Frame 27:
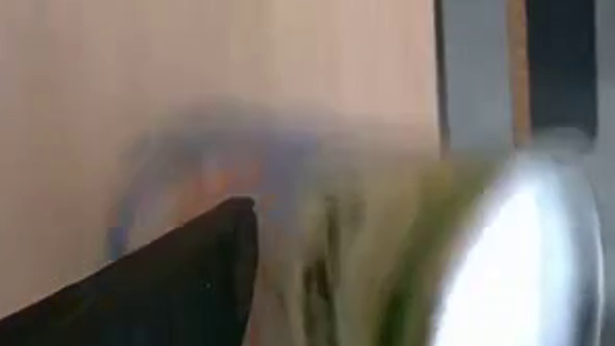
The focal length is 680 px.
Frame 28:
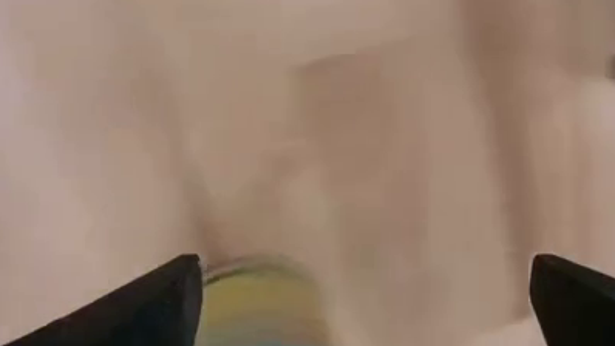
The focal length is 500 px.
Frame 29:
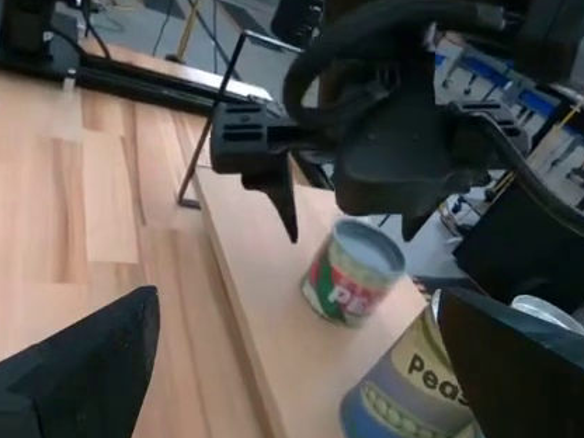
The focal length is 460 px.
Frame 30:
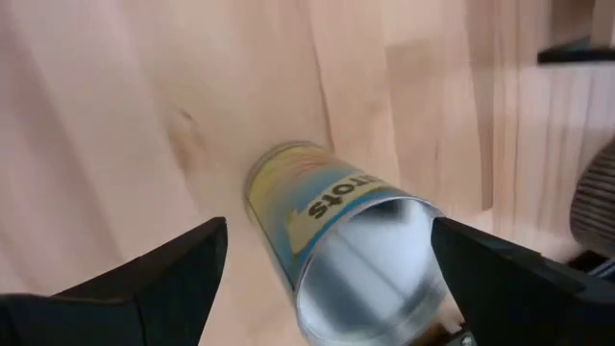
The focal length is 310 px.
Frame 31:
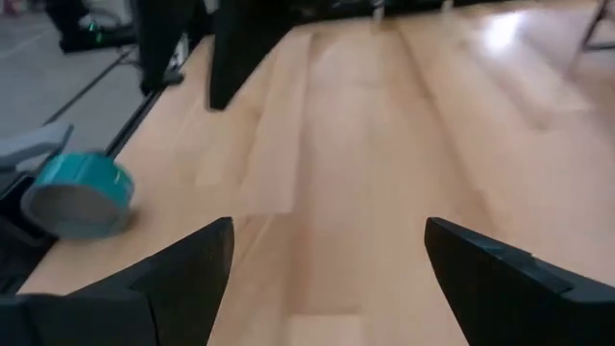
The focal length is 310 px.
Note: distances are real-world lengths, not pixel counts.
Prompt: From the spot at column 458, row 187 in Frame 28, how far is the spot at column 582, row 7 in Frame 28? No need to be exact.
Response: 88 mm

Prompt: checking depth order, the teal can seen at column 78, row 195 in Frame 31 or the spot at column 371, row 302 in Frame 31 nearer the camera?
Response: the spot at column 371, row 302 in Frame 31

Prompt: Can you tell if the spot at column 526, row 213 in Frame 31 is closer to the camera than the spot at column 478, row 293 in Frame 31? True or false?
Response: false

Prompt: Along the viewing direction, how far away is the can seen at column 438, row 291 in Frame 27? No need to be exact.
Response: 106 mm

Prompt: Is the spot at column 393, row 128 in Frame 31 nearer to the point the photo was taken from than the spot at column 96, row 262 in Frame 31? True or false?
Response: false

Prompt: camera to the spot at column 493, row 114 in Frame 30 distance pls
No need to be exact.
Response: 242 mm

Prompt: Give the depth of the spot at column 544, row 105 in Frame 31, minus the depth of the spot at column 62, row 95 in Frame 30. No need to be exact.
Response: 153 mm

